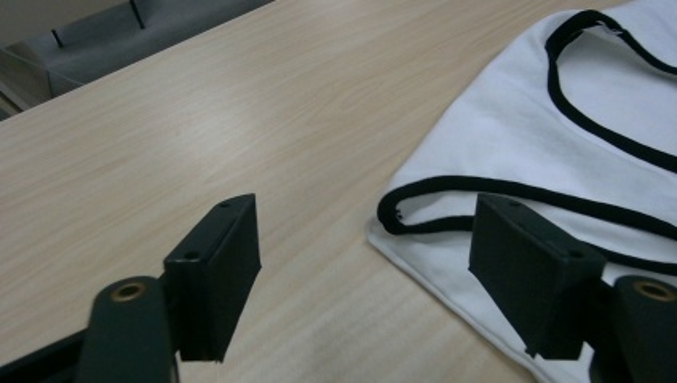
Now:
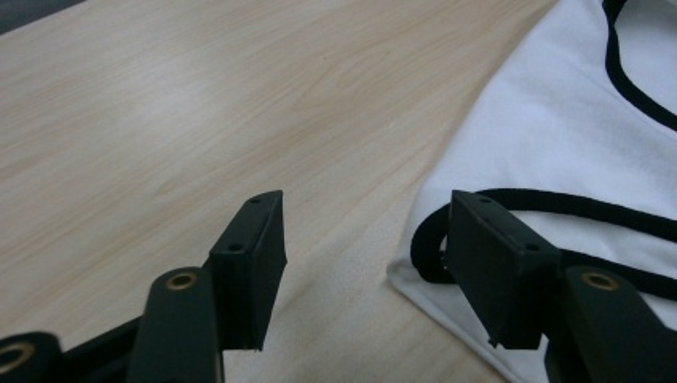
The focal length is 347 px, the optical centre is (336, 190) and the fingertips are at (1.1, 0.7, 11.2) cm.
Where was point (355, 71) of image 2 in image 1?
[355, 96]
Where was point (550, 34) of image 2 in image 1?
[502, 66]
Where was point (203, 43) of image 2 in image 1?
[244, 78]
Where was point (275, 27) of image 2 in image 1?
[298, 66]
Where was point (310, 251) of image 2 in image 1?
[310, 222]
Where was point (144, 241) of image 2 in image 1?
[196, 213]
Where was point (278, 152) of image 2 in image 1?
[294, 154]
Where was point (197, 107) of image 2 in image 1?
[237, 123]
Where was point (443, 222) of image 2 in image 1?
[404, 197]
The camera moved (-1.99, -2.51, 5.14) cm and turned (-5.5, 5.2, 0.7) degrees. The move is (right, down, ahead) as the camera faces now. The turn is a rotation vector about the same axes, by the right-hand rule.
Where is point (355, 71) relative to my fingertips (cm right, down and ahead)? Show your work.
Same point in image 1: (355, 96)
Lens distortion: small
Without the rotation = (355, 96) rotated by (5.5, -5.2, -0.7) degrees = (322, 59)
Disparity in x = 322 - 355 = -33 px
Pixels from centre = 322 - 336 = -14 px
Depth = (focal length * move right - pixels from centre * move ahead) / disparity = (347 * (-1.99) - (-14) * 5.14) / (-33) = (-690.53 - (-71.96)) / (-33) = -618.57 / (-33) = 18.7 cm
Right of the camera = (x - centre x) * depth / focal length = (355 - 336) * 18.7 / 347 = 1.0 cm
Down from the camera = (y - centre y) * depth / focal length = (71 - 190) * 18.7 / 347 = -6.4 cm
From the fingertips = (right, down, depth) - fingertips = (1.0, -6.4, 18.7) - (1.1, 0.7, 11.2) = (-0.1, -7.1, 7.5) cm
Would the fingertips close on that exact spot? no
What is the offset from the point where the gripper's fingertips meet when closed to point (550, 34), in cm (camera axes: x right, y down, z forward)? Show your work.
Same point in image 1: (502, 66)
Lens distortion: small
Without the rotation = (502, 66) rotated by (5.5, -5.2, -0.7) degrees = (469, 31)
Disparity in x = 469 - 550 = -81 px
Pixels from centre = 469 - 336 = 133 px
Depth = (focal length * move right - pixels from centre * move ahead) / disparity = (347 * (-1.99) - 133 * 5.14) / (-81) = (-690.53 - 683.62) / (-81) = -1374.15 / (-81) = 17.0 cm
Right of the camera ~ 10.6 cm
Down from the camera ~ -7.8 cm
From the fingertips = (right, down, depth) - fingertips = (10.6, -7.8, 17.0) - (1.1, 0.7, 11.2) = (9.5, -8.5, 5.8) cm
Would the fingertips close on that exact spot? no
